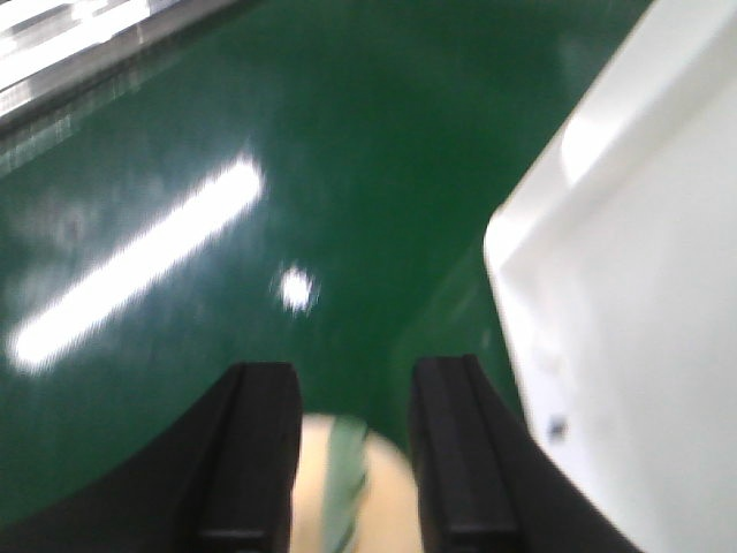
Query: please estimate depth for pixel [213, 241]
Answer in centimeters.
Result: 27.7 cm from the camera.
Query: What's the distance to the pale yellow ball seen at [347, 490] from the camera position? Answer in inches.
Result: That's 8.3 in.
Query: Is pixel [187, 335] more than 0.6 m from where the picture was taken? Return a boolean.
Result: False
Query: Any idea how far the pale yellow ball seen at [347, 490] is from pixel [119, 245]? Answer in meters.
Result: Best guess: 0.153 m.
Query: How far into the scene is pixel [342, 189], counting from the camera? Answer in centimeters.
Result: Pixel [342, 189] sits about 30.4 cm away.
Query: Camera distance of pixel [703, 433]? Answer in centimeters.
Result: Its depth is about 19.4 cm.
